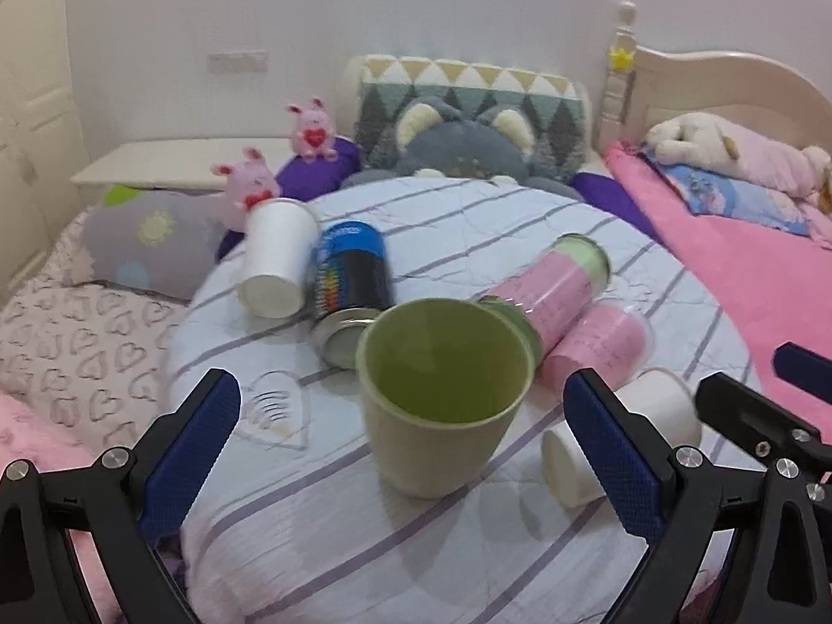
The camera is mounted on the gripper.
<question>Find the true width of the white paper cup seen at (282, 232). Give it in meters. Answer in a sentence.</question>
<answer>Measured across, the white paper cup seen at (282, 232) comes to 0.054 meters.</answer>
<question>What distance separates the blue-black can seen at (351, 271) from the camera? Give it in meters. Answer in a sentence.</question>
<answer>Looking through the camera, the blue-black can seen at (351, 271) is about 0.288 meters away.</answer>
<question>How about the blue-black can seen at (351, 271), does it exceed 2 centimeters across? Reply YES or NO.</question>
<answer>YES</answer>
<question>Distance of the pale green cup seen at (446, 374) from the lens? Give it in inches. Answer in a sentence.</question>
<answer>Looking through the camera, the pale green cup seen at (446, 374) is about 8.6 inches away.</answer>
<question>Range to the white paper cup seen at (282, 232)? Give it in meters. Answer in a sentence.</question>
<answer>The white paper cup seen at (282, 232) sits 0.327 meters from the camera.</answer>
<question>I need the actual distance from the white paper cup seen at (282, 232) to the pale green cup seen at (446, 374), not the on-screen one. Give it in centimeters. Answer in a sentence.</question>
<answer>The distance of the white paper cup seen at (282, 232) from the pale green cup seen at (446, 374) is about 18.6 centimeters.</answer>
